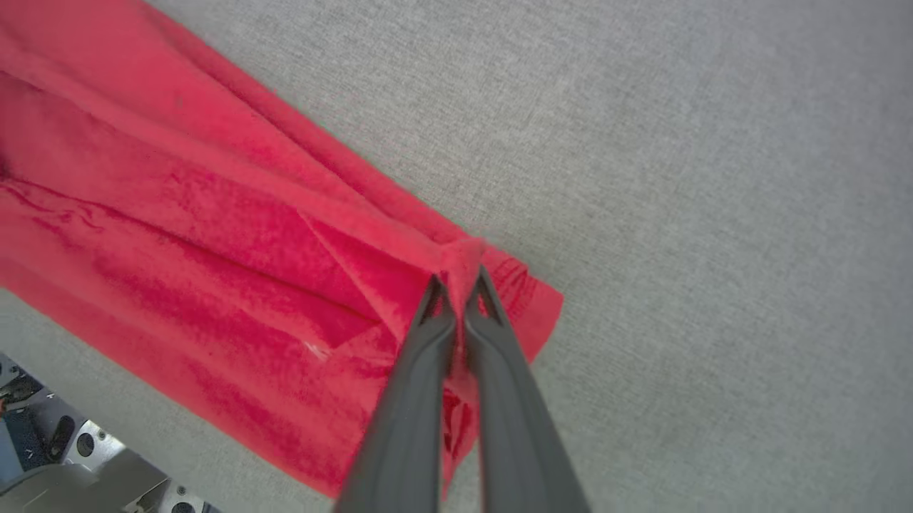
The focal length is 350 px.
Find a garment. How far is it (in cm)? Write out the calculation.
Position in the image: (217, 244)
Edges: (133, 372), (309, 120)
Size in the image = √((309 − 133)² + (372 − 120)²) = 307 px
Actual size ≈ 15.4 cm
Depth = focal length × actual size ÷ size in the image = 350 × 15.4 ÷ 307 = 17.6 cm
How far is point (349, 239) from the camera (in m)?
0.15
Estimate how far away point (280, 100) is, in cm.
16.5
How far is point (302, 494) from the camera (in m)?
0.17
